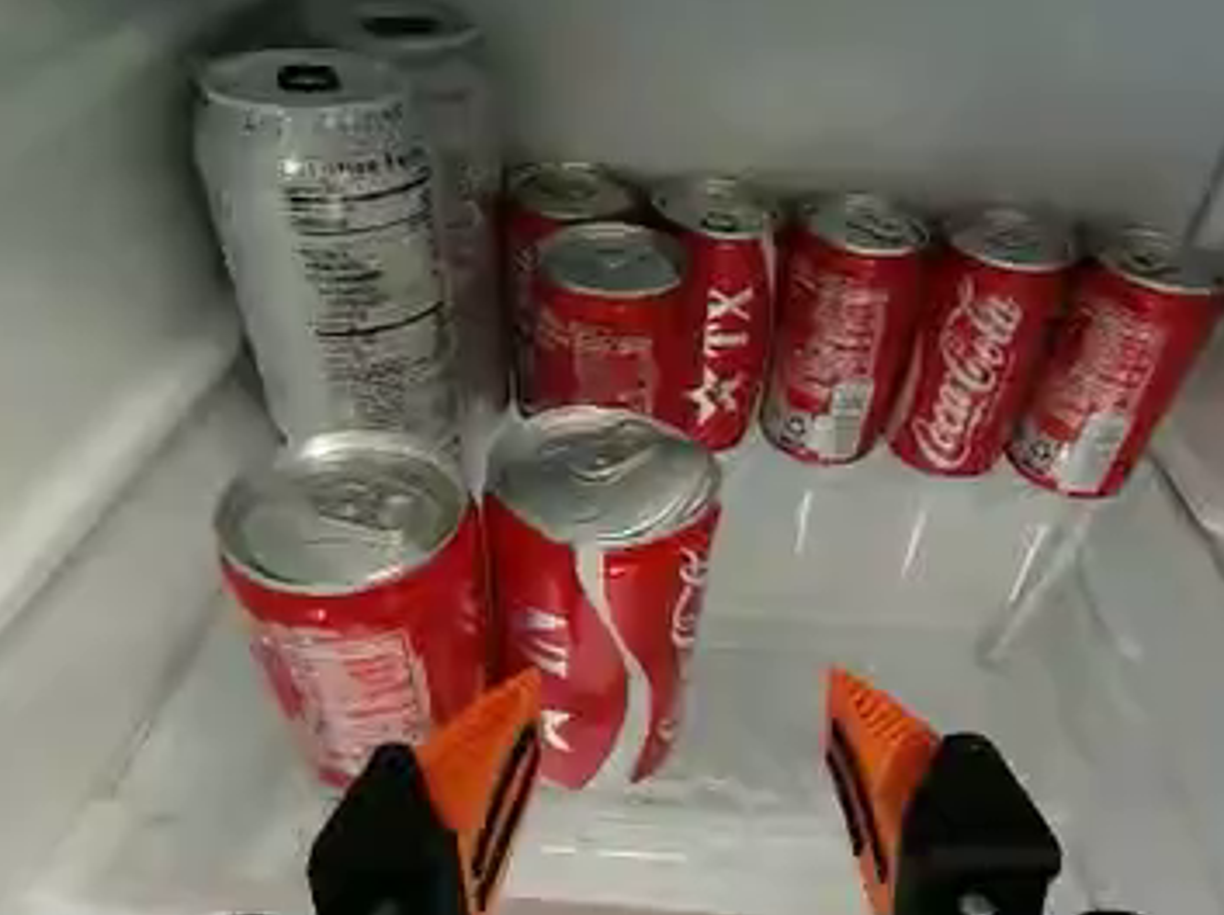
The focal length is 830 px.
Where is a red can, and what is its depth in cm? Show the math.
Position in the image: (847, 306)
Edge pixels: (823, 464), (865, 197)
Apparent size = sqrt((865 - 823)^2 + (464 - 197)^2) = 270 px
True size: about 11.0 cm
Depth = focal length * true size / apparent size = 830 * 11.0 / 270 = 33.8 cm
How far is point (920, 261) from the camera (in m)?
0.316
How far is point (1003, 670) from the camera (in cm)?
48.3
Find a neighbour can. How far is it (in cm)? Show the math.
Position in the image: (993, 299)
Edge pixels: (950, 471), (1015, 209)
Apparent size = sqrt((1015 - 950)^2 + (471 - 209)^2) = 270 px
True size: about 11.0 cm
Depth = focal length * true size / apparent size = 830 * 11.0 / 270 = 33.8 cm
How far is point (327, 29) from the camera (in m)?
0.273
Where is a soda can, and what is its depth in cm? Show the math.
Position in the image: (601, 504)
Edge pixels: (495, 588), (702, 607)
Apparent size = sqrt((702 - 495)^2 + (607 - 588)^2) = 208 px
True size: about 5.5 cm
Depth = focal length * true size / apparent size = 830 * 5.5 / 208 = 21.9 cm
